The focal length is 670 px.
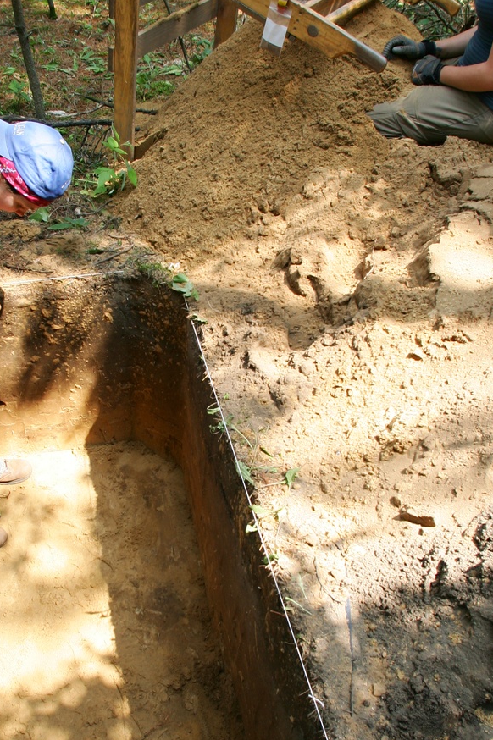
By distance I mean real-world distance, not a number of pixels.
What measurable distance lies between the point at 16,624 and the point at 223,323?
1824 millimetres

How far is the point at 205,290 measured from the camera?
3.49 meters

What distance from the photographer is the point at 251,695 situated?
2613 millimetres

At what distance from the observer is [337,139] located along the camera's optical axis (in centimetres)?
367

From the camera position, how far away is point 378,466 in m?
2.58

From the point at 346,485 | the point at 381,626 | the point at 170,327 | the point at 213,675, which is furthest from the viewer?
the point at 170,327

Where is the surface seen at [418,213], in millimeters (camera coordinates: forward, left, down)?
(3319, -809, -736)

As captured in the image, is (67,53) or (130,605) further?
(67,53)

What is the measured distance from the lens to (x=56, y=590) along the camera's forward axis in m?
3.33

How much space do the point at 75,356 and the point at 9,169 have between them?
1573mm

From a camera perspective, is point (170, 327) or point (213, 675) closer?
point (213, 675)

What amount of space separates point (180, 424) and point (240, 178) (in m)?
1.43

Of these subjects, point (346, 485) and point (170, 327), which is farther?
point (170, 327)

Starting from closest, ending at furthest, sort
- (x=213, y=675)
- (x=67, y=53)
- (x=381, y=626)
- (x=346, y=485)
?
(x=381, y=626) < (x=346, y=485) < (x=213, y=675) < (x=67, y=53)

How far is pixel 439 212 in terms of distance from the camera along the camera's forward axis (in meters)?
3.27

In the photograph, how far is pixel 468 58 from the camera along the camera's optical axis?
3.45 meters

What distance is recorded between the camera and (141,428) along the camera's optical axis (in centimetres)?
413

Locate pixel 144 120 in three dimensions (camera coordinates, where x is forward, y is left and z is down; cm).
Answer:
(525, 81, -193)

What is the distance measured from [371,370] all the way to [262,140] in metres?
1.69

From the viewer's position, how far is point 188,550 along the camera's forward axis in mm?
3561

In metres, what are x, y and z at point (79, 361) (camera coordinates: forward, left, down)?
(3.81, 0.98, -0.05)

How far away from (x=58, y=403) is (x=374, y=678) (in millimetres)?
2550

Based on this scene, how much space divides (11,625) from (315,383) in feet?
6.28
